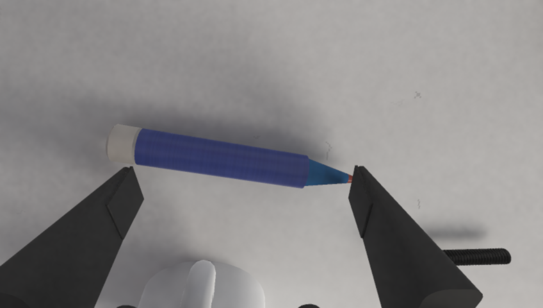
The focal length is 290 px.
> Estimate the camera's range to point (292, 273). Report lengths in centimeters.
Around 15.8 centimeters.
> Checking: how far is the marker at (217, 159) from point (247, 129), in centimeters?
Around 1.7 centimeters.
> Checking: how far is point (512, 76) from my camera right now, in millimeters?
Around 108 millimeters.
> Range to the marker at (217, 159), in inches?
Around 4.1 inches.
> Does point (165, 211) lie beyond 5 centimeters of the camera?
Yes.
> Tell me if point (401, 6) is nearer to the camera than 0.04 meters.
No.
